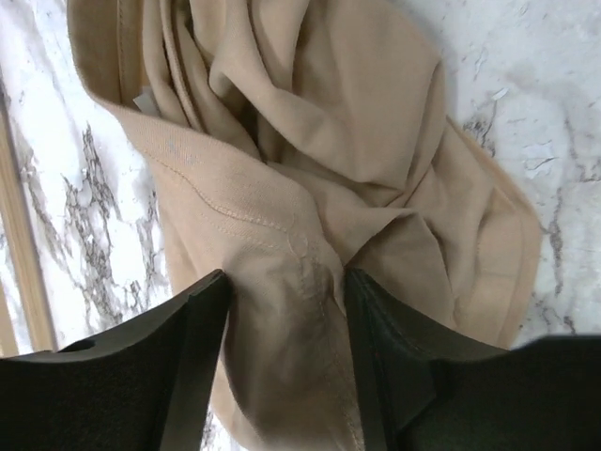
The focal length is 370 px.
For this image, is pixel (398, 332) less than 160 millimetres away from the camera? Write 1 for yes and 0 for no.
1
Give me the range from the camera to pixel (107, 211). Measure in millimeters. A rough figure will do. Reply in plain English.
I'd estimate 285 millimetres.
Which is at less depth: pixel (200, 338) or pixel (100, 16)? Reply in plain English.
Looks like pixel (200, 338).
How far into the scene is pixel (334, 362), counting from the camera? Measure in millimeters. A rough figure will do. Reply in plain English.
Depth: 135 millimetres.
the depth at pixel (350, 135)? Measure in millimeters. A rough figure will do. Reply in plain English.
Pixel (350, 135) sits about 138 millimetres away.
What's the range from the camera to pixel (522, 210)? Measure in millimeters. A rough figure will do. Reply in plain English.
154 millimetres.
